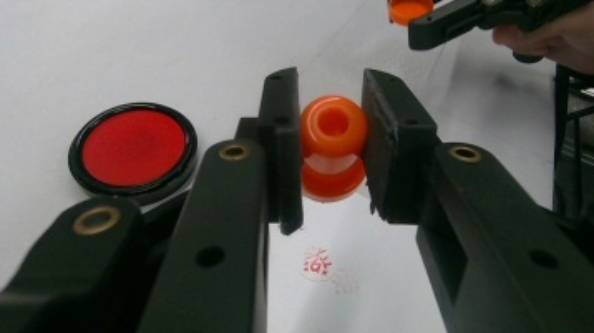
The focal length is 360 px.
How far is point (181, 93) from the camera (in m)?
0.255
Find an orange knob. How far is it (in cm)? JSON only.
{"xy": [332, 118], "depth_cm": 9.6}
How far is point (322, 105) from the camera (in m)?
0.094
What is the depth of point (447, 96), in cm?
29.7
